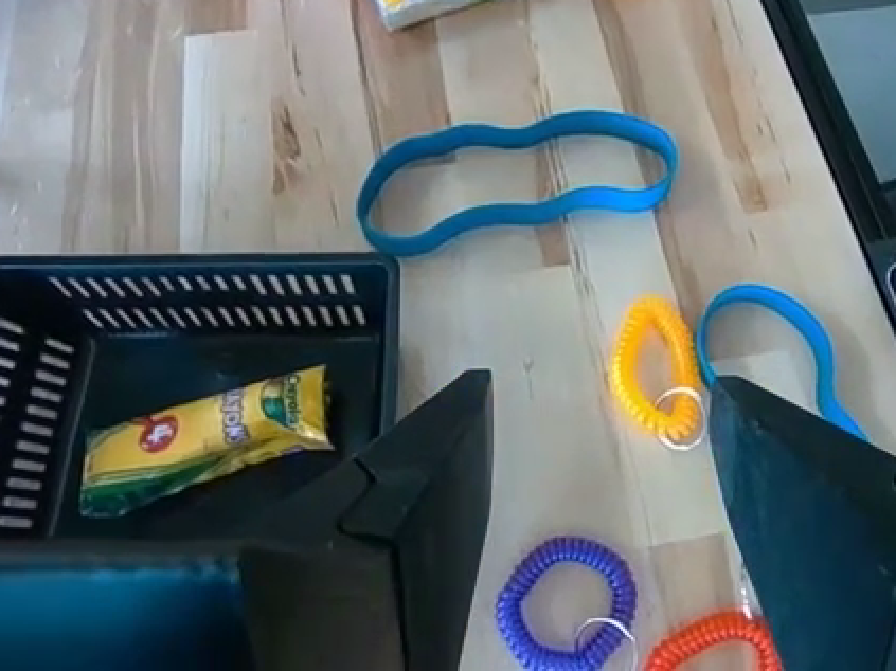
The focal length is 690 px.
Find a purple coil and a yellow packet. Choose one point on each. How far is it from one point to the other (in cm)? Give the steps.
Purple coil: at (562, 551), depth: about 26.5 cm
Yellow packet: at (181, 447), depth: about 25.2 cm
Difference in the image plane: about 14.8 cm
Depth difference = 26.5 - 25.2 = 1.3 cm
Total distance = sqrt(difference in the image plane^2 + depth difference^2) = sqrt(14.8^2 + 1.3^2) = 14.9 cm
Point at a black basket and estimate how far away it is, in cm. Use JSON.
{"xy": [100, 339], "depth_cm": 29.1}
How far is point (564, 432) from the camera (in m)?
0.287
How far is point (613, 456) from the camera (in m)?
0.284
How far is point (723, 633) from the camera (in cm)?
25.5
